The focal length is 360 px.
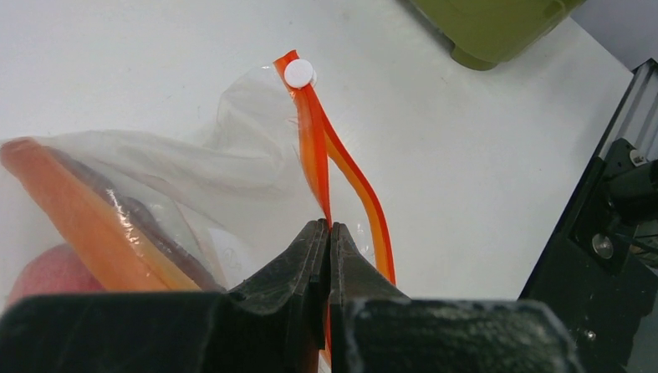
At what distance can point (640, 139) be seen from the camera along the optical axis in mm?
506

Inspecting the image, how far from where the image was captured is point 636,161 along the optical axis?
47.7 cm

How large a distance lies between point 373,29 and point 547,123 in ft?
0.847

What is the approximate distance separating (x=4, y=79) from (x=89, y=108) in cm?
6.4

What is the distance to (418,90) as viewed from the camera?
0.421 m

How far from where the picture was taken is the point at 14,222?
0.264 metres

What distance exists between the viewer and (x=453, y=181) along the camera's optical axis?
1.283 ft

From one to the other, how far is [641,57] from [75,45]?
786 mm

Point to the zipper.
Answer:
(317,142)

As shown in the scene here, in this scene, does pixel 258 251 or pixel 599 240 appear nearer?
pixel 258 251

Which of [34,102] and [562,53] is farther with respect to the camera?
[562,53]

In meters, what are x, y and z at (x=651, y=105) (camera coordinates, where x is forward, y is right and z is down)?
(0.542, 0.503, -0.126)

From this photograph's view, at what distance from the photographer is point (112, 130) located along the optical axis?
0.309 meters

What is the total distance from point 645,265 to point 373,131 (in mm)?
374

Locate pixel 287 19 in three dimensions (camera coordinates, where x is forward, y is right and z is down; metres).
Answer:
(0.404, -0.046, -0.185)

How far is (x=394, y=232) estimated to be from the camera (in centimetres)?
35.1

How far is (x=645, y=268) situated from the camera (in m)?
0.423
